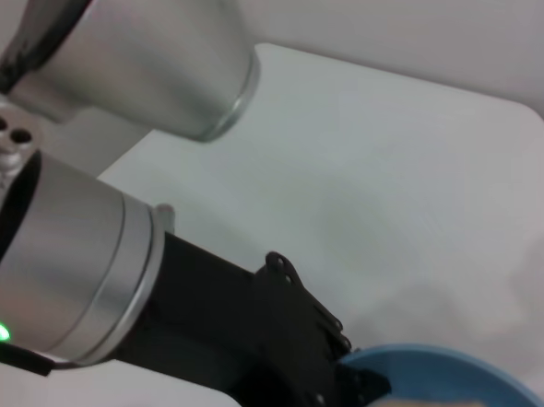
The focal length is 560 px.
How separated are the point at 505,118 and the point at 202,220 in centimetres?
28.0

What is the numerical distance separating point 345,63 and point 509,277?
0.323 metres

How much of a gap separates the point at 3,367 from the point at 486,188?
43.9cm

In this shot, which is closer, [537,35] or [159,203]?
[537,35]

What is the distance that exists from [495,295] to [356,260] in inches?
4.04

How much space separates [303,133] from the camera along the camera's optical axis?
554mm

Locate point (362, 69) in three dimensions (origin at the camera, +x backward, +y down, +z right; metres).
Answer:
(-0.585, -0.141, 0.095)

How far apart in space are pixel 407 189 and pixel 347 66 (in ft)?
0.671

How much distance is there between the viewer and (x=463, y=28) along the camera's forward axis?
44.4 cm

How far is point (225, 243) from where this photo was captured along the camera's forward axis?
1.625ft

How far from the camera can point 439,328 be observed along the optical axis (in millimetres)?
358

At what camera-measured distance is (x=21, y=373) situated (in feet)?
1.612

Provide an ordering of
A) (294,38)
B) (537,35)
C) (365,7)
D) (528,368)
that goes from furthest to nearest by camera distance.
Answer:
(294,38), (365,7), (537,35), (528,368)

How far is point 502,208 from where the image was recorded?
0.397 metres

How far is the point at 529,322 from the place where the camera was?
0.336 m

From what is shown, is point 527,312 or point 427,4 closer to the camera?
point 527,312

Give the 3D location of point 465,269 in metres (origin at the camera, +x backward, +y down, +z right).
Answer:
(-0.378, 0.044, 0.130)

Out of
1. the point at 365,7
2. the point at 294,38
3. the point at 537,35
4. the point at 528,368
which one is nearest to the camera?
the point at 528,368

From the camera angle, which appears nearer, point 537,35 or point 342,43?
point 537,35

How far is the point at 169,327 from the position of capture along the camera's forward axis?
0.658ft

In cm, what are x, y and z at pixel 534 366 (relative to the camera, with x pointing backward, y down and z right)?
(-31.8, 9.2, 14.8)

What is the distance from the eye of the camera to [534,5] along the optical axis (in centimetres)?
38.3

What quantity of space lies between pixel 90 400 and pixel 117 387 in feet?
0.078
